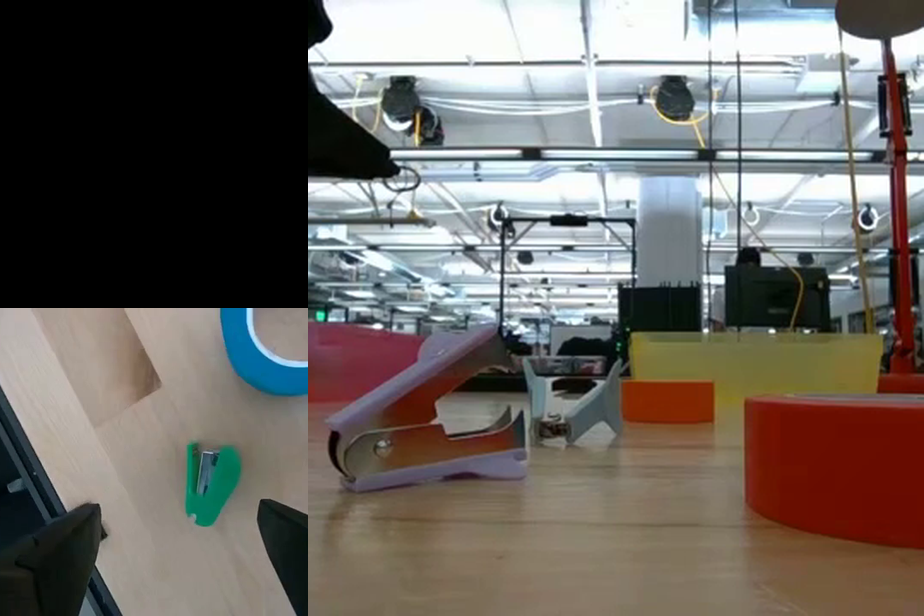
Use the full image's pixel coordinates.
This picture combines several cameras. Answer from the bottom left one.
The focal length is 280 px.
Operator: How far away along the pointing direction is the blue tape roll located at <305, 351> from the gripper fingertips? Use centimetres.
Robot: About 3.3 centimeters, forward only.
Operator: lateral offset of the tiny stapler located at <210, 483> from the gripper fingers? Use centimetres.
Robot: 1.6 centimeters to the right, more or less.
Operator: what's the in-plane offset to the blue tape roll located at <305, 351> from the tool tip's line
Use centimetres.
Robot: Move the gripper 5.6 centimeters to the right and 6.0 centimeters up.
